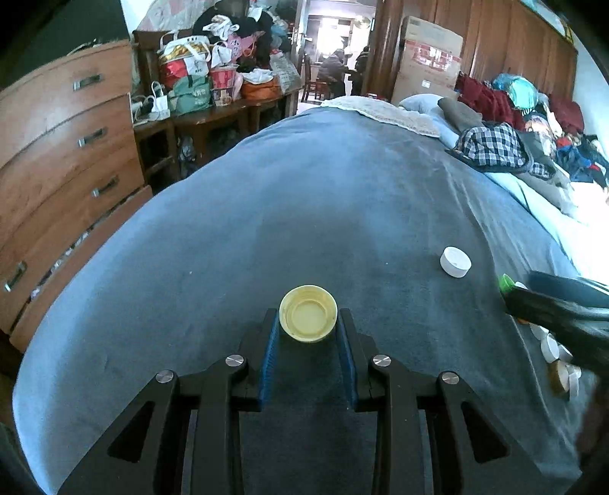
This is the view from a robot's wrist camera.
Find the depth of the grey bedspread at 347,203. Tell me briefly.
About 225 millimeters from the camera.
is the yellow cap at 307,310 thinner than 49 millimeters across
(Y/N)
Y
How far are the yellow cap at 307,310 and the grey bedspread at 347,203 from each other? Tell me briefly.
approx 143 millimeters
